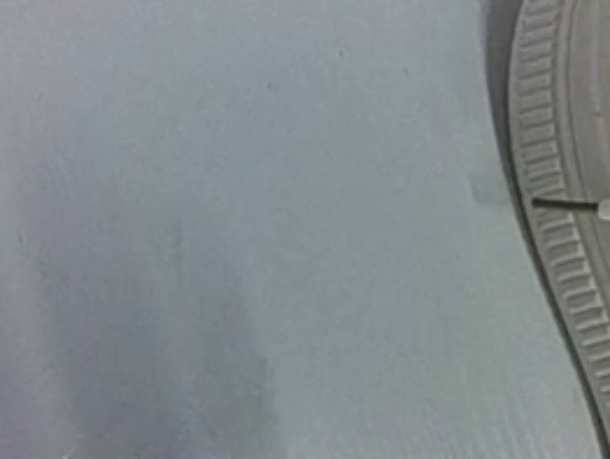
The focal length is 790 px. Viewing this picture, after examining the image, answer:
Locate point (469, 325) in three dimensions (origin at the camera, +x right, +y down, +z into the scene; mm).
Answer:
(46, 27, 220)

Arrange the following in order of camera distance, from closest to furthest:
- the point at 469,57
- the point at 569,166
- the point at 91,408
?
the point at 91,408 < the point at 569,166 < the point at 469,57

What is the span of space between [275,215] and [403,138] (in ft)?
0.149

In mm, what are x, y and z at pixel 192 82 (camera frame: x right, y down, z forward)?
(-30, -39, 209)

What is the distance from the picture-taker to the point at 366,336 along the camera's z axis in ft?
0.686

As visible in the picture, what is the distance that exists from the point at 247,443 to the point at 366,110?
9.7cm

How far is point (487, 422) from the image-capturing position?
0.215 m

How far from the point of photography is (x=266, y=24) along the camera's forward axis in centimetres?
22.0

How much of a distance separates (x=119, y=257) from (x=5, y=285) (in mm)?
29

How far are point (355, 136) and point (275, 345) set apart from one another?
6.3 cm

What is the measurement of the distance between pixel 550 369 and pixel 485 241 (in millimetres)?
43

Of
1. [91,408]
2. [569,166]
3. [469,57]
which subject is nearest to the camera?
[91,408]

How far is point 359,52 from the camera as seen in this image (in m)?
0.227

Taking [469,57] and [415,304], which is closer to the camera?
[415,304]

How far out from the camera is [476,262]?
0.736 feet

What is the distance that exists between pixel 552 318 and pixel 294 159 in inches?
3.57

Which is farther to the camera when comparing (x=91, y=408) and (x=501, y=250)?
(x=501, y=250)

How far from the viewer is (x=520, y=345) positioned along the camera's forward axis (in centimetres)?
22.3

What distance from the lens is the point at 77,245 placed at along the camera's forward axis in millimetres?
191

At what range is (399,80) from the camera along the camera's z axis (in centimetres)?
22.9

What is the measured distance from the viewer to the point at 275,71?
8.56 inches

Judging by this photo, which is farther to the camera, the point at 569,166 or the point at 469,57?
the point at 469,57

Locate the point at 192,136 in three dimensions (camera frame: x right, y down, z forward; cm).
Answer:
(-3.0, -2.4, 20.6)
